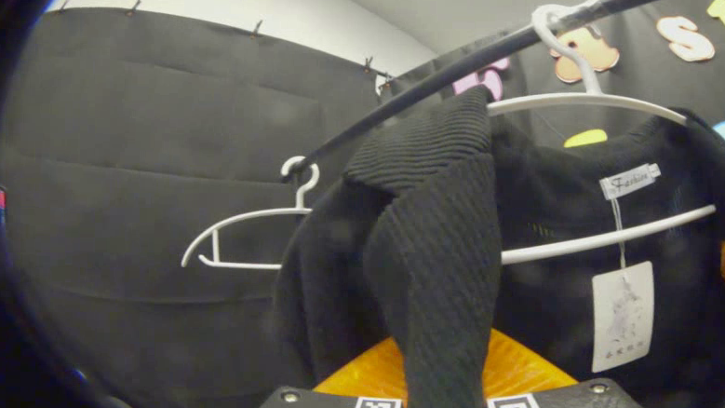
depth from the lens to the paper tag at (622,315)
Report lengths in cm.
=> The paper tag at (622,315) sits about 13.8 cm away.
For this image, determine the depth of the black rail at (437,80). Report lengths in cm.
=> 25.9 cm, roughly.
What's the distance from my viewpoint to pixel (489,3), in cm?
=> 192.8 cm from the camera.
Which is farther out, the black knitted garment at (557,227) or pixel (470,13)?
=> It would be pixel (470,13).
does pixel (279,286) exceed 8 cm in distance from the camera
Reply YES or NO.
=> YES
